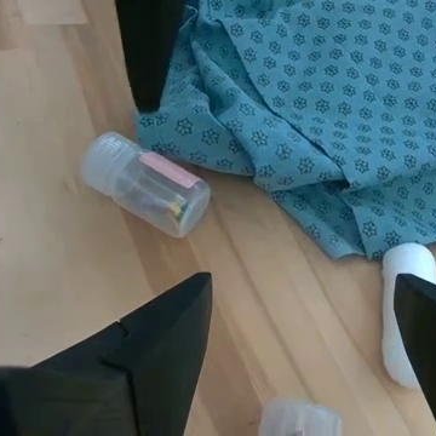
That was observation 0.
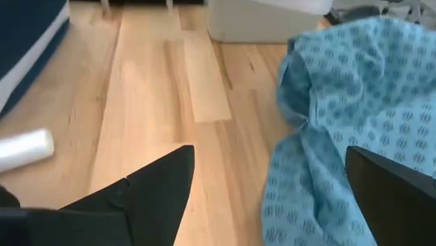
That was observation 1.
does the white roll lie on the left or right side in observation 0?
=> right
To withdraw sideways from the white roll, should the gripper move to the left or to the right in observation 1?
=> right
